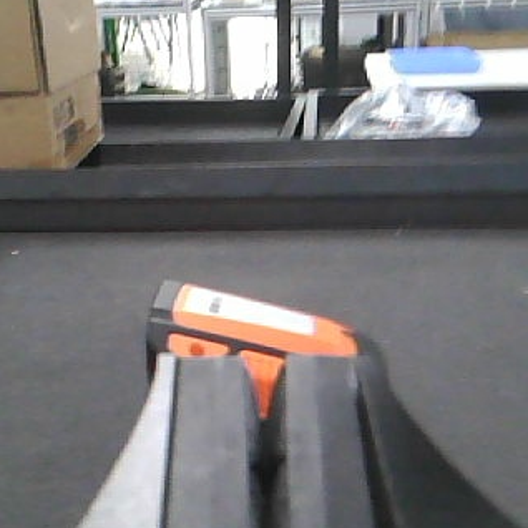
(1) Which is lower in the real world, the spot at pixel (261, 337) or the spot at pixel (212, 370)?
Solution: spot at pixel (261, 337)
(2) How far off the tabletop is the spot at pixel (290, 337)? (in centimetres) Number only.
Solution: 17.6
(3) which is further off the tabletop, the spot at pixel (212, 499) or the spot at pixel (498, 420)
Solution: spot at pixel (212, 499)
